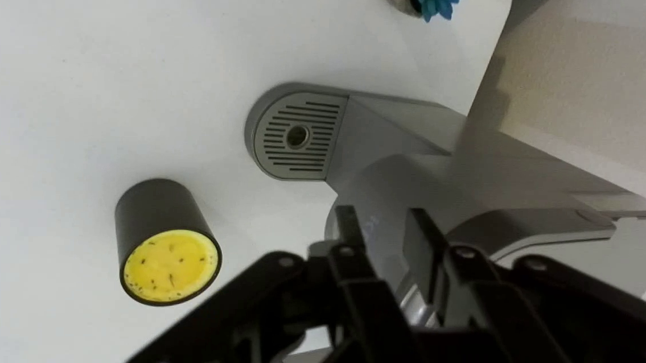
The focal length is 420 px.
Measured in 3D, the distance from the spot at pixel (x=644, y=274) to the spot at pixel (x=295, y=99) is 0.335 meters.
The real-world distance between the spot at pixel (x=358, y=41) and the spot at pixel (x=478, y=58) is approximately 0.192 meters.
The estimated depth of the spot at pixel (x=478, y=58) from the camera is 0.560 meters.
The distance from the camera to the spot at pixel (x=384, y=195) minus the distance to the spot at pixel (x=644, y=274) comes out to -0.064 meters.
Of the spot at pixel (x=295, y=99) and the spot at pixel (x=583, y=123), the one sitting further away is the spot at pixel (x=583, y=123).
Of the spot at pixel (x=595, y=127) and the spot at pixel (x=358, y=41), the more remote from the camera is the spot at pixel (x=595, y=127).
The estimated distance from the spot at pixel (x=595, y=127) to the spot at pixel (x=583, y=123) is 0.019 meters.
